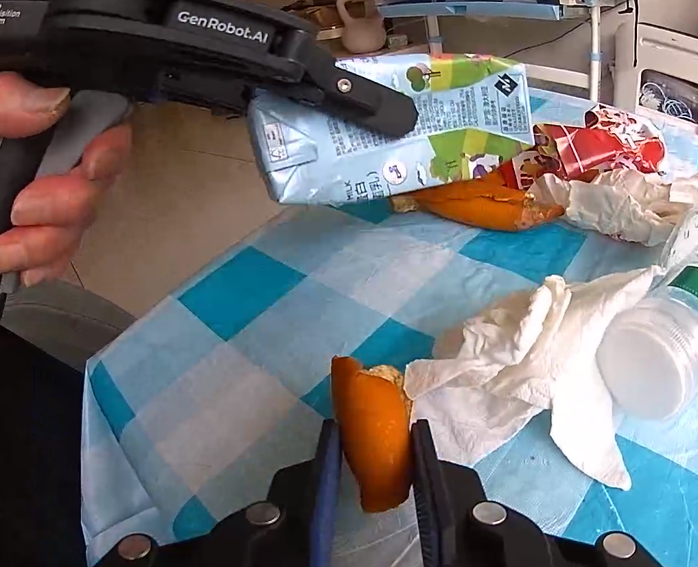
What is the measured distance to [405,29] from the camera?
1.458 metres

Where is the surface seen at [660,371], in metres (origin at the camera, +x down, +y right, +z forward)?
(0.025, 0.099, 0.105)

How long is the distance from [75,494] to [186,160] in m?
1.908

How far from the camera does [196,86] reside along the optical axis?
112 millimetres

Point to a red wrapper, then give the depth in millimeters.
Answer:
(595, 142), 200 millimeters

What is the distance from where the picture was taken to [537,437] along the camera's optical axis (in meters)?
0.130

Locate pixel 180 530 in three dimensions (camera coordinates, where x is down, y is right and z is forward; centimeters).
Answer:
(8.7, -6.4, 12.6)

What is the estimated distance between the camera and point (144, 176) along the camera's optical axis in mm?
1860

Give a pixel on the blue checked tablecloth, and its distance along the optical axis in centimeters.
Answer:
[238, 343], 19.4 centimeters

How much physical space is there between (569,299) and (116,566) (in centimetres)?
14.0

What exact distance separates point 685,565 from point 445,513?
0.315ft

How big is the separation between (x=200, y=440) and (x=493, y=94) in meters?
0.194

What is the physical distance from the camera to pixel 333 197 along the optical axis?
165mm

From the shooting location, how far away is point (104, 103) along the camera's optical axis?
125 mm

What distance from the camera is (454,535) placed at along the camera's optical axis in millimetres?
68

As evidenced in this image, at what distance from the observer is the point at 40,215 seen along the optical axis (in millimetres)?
123

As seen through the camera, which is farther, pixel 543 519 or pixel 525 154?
pixel 525 154

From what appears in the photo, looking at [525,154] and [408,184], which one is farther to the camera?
[525,154]

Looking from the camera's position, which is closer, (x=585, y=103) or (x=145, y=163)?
(x=585, y=103)
